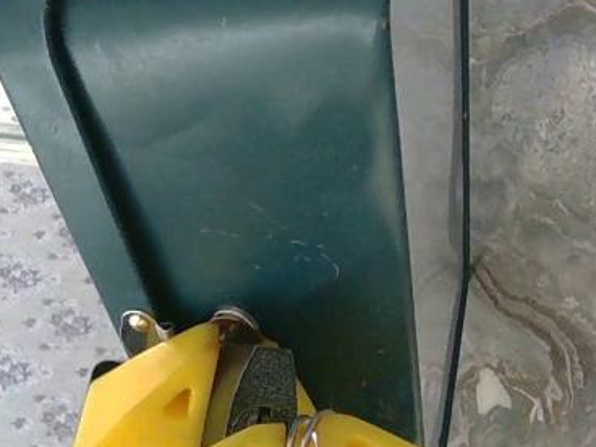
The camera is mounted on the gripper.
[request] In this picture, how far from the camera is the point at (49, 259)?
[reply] 78 centimeters
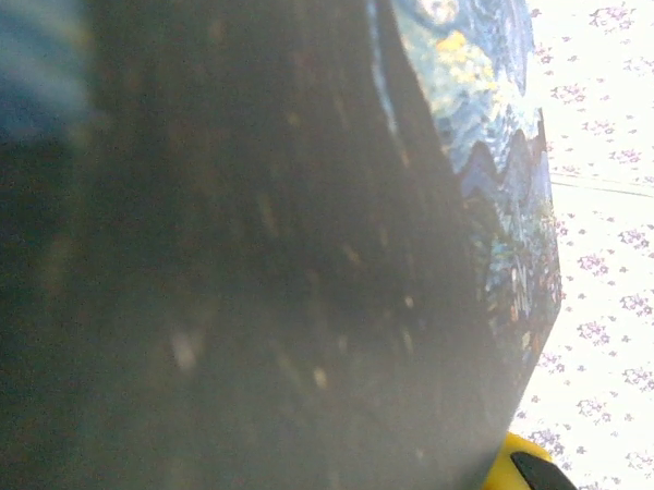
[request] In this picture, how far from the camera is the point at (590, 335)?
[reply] 63 centimeters
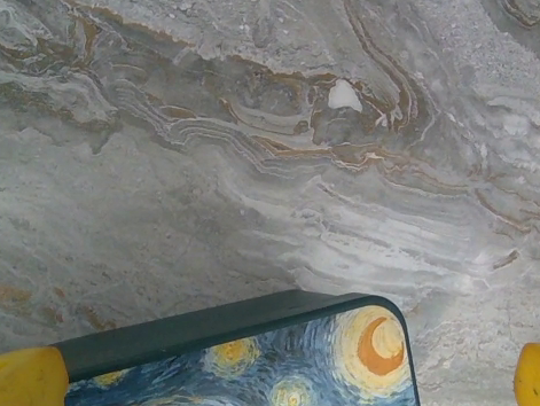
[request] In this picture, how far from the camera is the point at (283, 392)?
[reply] 14 centimeters
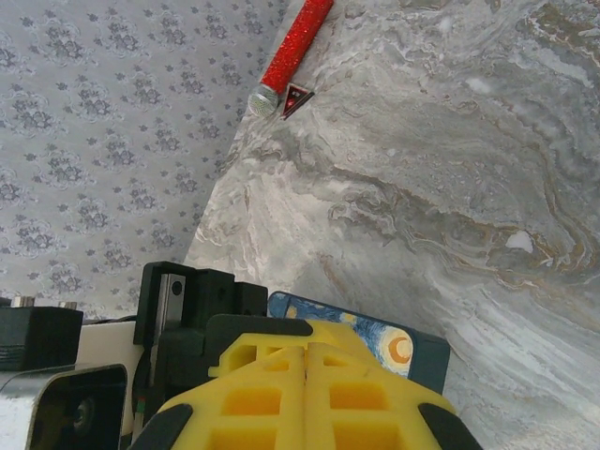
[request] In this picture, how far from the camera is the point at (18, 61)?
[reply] 50 centimeters
